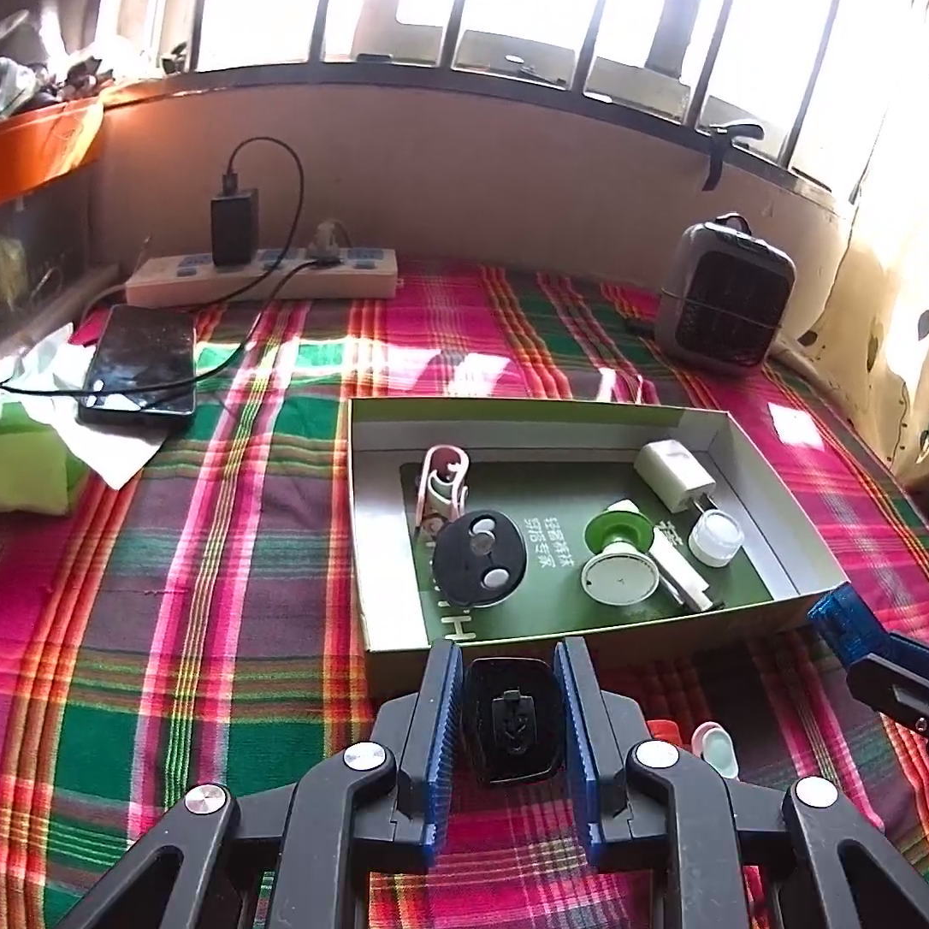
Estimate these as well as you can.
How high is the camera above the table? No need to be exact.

about 19 centimeters

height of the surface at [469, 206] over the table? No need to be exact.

about 6 centimeters

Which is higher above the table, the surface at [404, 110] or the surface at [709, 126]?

the surface at [709, 126]

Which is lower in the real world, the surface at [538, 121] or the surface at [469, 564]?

the surface at [469, 564]

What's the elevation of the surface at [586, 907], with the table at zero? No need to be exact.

about 0 centimeters

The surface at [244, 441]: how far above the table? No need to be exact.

about 0 centimeters

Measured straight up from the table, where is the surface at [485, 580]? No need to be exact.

about 2 centimeters

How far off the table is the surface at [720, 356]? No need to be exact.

about 2 centimeters

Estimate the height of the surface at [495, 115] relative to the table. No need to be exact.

about 17 centimeters

